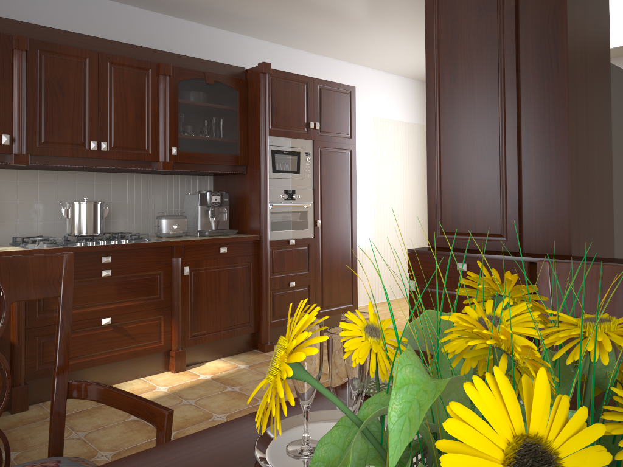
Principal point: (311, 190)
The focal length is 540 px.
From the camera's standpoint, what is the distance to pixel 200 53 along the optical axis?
419 centimetres

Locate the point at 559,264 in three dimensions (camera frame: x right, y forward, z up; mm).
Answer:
(408, 885, -121)

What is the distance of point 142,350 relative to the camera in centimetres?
319

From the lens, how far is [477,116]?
2.66 metres

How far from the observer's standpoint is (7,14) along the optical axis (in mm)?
3258

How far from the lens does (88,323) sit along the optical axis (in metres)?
2.98

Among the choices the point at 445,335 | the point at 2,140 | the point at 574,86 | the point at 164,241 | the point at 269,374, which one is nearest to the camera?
the point at 269,374

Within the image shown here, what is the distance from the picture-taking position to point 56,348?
1069mm

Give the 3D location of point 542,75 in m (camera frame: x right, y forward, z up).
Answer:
(1.06, 2.46, 0.53)

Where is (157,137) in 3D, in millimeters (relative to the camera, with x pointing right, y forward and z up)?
(-981, 3420, 340)

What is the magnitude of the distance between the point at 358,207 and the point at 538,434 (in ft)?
17.2

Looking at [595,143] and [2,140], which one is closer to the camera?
[595,143]

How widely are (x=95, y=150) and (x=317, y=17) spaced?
76.2 inches

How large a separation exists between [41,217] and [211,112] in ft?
4.17

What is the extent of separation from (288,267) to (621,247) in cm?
217

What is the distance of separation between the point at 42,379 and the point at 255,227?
161cm

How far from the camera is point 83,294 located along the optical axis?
2961 mm

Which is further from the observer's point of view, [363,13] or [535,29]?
[363,13]

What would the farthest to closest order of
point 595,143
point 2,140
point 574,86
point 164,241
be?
point 164,241
point 2,140
point 595,143
point 574,86

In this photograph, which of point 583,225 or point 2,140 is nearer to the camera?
point 583,225

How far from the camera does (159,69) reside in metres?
3.43

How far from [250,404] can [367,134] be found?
3.38 m

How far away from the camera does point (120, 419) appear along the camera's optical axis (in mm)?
2598
